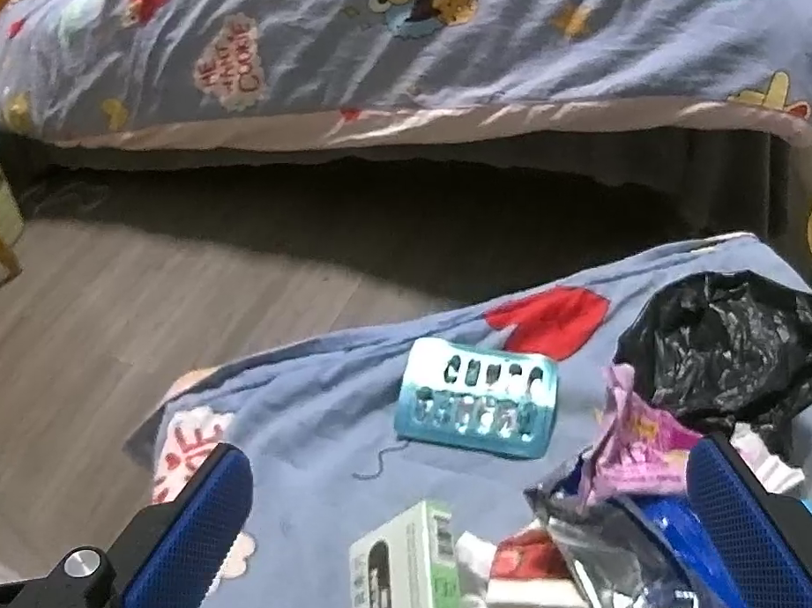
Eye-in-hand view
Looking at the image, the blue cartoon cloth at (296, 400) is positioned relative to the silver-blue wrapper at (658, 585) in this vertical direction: up.
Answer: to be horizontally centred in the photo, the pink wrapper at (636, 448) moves left.
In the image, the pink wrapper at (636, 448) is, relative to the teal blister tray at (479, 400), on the right.
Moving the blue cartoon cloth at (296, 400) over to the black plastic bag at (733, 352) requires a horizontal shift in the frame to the right.
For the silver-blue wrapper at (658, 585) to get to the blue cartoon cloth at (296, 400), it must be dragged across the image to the left.
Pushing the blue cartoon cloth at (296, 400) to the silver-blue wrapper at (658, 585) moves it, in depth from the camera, closer
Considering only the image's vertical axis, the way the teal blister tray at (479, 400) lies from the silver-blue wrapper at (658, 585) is up.
